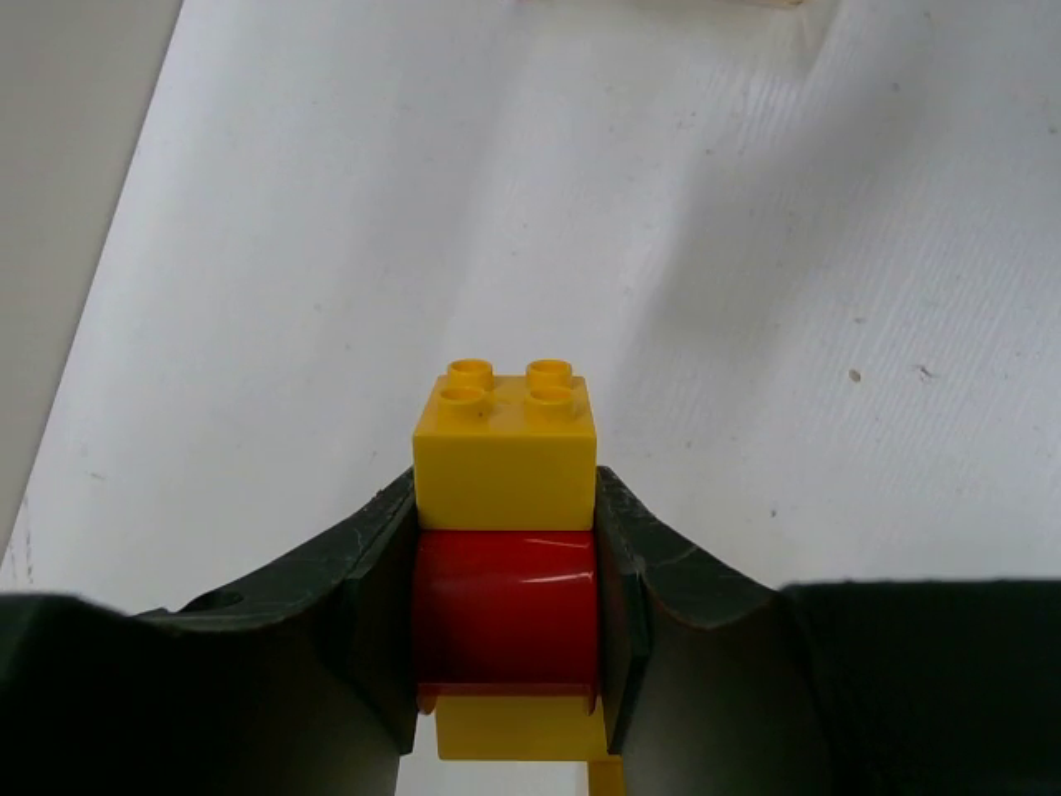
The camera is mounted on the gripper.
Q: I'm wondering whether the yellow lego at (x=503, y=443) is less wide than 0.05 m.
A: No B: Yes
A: B
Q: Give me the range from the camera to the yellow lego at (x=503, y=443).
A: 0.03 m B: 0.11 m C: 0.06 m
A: B
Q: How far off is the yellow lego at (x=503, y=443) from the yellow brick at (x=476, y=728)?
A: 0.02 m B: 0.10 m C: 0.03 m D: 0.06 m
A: D
